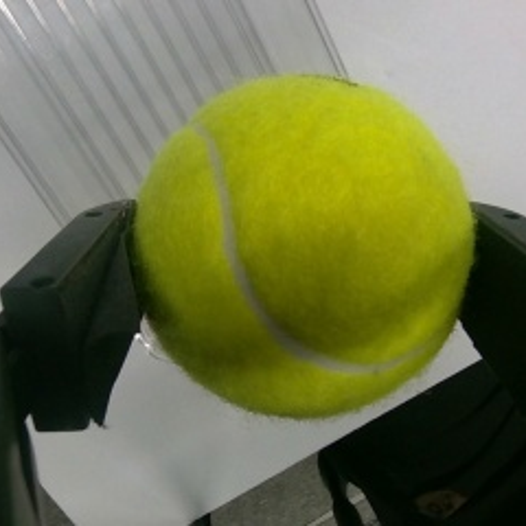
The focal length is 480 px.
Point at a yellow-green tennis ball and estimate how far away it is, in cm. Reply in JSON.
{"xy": [303, 222], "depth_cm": 6.4}
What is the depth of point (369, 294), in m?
0.067
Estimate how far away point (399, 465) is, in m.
0.367
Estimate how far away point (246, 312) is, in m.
0.069
